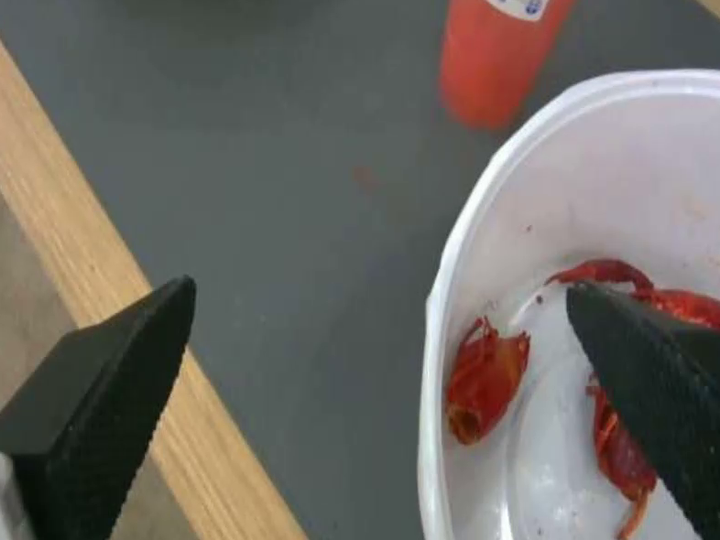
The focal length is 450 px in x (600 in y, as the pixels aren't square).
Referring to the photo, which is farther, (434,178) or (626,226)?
(434,178)

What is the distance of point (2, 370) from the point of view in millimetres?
970

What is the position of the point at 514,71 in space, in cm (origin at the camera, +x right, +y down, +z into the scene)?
(8.5, -8.2, 25.2)

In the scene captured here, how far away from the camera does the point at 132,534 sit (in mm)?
881

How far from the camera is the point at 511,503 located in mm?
209

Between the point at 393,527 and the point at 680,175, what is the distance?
17.9 centimetres

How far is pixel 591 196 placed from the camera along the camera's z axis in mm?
213

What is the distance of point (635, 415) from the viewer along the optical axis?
0.096 m

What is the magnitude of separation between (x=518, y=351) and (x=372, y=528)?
0.308 ft

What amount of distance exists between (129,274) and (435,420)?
0.183 m

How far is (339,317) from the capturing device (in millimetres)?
235

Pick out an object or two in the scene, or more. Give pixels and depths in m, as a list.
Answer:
- red crayfish scraps (489, 377): 0.205 m

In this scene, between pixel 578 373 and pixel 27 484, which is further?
pixel 578 373

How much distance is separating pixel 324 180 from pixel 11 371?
106.8 cm

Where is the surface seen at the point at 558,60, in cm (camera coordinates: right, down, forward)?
(13.6, -10.8, 31.3)

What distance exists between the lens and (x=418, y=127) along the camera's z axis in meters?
0.283

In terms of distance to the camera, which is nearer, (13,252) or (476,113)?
(476,113)

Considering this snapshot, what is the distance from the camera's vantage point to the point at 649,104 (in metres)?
0.189
